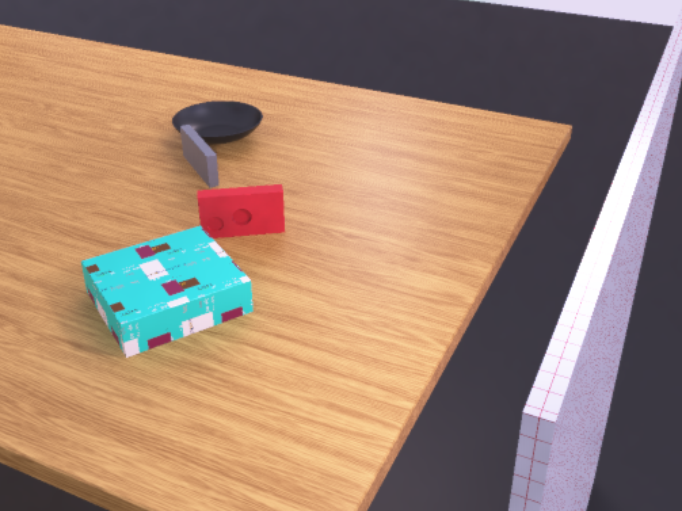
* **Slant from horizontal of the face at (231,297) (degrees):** 90
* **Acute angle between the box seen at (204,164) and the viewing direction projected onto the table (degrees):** 28
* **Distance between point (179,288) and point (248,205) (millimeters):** 209
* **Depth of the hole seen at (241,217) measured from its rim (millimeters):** 10
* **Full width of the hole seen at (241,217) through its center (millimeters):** 28
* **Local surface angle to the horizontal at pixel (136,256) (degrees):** 0
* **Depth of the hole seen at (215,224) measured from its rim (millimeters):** 5
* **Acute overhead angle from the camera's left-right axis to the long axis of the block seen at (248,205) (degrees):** 9
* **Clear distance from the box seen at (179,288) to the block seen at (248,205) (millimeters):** 42
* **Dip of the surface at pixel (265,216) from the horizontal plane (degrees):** 90
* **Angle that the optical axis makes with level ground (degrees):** 33
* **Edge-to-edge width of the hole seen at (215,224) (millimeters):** 24
